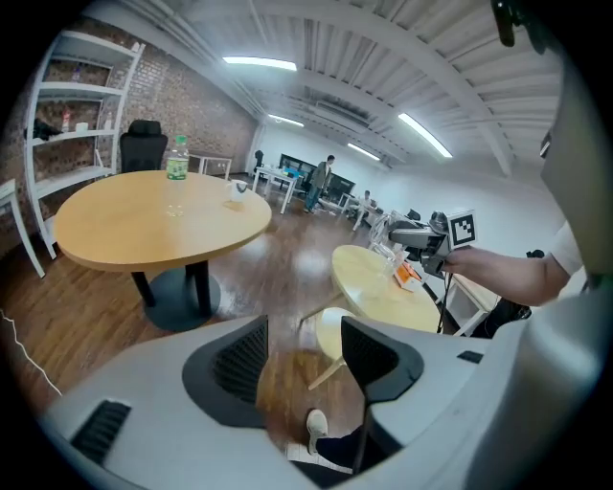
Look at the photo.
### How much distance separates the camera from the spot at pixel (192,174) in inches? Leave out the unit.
30.5

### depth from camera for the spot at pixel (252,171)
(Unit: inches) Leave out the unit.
223.1

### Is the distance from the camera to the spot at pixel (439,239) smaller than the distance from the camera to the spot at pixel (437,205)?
yep

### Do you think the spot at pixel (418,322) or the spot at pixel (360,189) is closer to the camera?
spot at pixel (418,322)

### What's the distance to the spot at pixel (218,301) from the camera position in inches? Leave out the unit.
35.7

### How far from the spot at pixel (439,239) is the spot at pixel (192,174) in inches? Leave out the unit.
49.7

